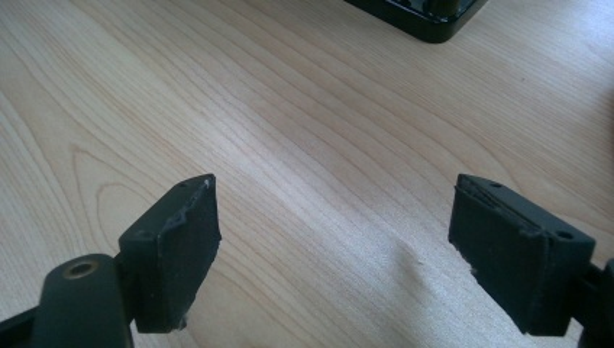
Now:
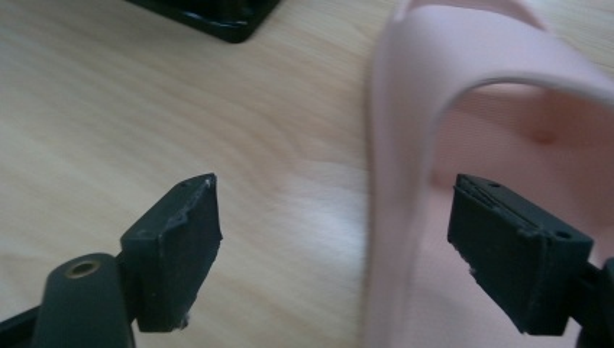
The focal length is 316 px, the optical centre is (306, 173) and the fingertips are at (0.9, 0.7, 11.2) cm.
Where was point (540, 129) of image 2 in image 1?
out of view
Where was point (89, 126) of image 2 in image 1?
[256, 110]
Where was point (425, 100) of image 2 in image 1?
out of view
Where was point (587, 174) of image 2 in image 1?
out of view
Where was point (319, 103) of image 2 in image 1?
[544, 134]
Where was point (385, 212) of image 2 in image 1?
out of view
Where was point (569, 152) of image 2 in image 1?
out of view
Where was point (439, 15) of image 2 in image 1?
out of view
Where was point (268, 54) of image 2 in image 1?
[472, 62]
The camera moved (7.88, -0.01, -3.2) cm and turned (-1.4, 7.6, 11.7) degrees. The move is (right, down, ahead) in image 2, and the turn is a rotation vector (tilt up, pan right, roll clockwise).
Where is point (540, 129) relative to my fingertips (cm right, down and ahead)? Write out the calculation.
In image 1: out of view, so can't triangulate
Estimated depth ≈ 17.1 cm
Right of the camera = (x - centre x) × depth / focal length = (540 - 306) × 17.1 / 316 = 12.7 cm
Down from the camera = (y - centre y) × depth / focal length = (129 - 173) × 17.1 / 316 = -2.4 cm
From the fingertips = (right, down, depth) - fingertips = (12.7, -2.4, 17.1) - (0.9, 0.7, 11.2) = (11.8, -3.1, 5.9) cm
Between the fingers? no
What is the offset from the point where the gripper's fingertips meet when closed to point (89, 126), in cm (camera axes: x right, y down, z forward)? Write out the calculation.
In image 1: (256, 110)
Lens distortion: small
Without the rotation = (256, 110) rotated by (1.4, -7.6, -11.7) degrees = (199, 116)
Shift in x = 199 - 89 = 110 px
Pixels from centre = 199 - 306 = -107 px
Depth = (focal length × move right - pixels from centre × move ahead) / shift = (316 × 7.88 - (-107) × (-3.2)) / 110 = (2490.08 - 342.4) / 110 = 2147.68 / 110 = 19.5 cm
Right of the camera ≈ -13.6 cm
Down from the camera ≈ -2.9 cm
From the fingertips = (right, down, depth) - fingertips = (-13.6, -2.9, 19.5) - (0.9, 0.7, 11.2) = (-14.5, -3.6, 8.3) cm
Between the fingers? no
